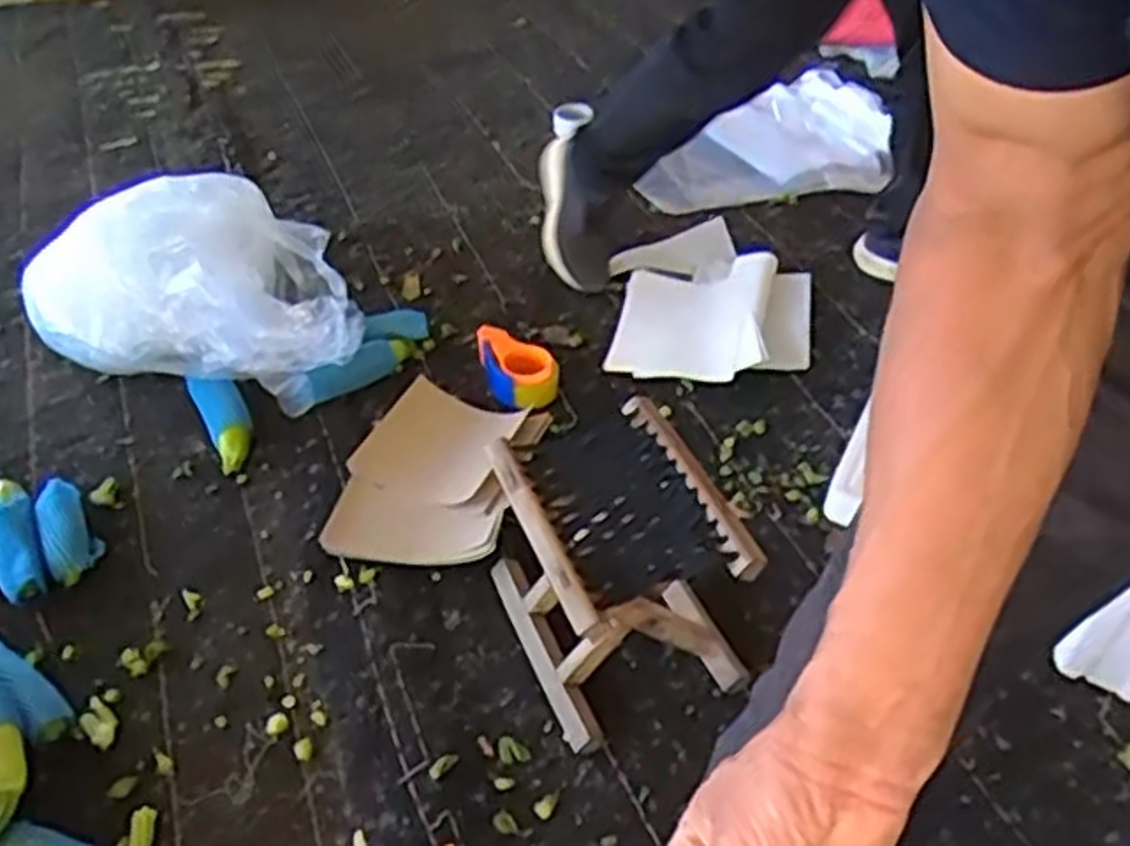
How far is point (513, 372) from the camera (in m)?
1.492
